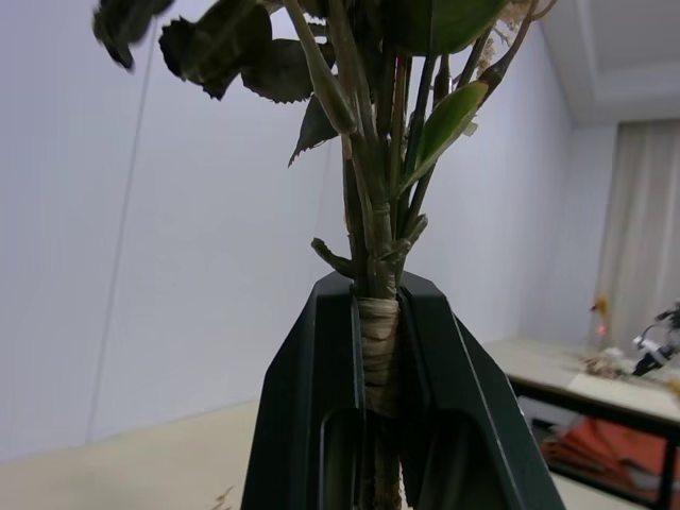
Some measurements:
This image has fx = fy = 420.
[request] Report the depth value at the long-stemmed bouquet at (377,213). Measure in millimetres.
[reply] 74
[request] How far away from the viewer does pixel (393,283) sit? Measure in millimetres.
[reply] 79
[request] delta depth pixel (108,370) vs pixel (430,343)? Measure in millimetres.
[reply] 445
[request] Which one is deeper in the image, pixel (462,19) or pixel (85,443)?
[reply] pixel (85,443)
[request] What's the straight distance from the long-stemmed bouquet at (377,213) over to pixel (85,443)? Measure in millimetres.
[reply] 569
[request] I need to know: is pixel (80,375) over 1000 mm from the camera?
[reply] No
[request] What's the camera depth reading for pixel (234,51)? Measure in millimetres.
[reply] 101
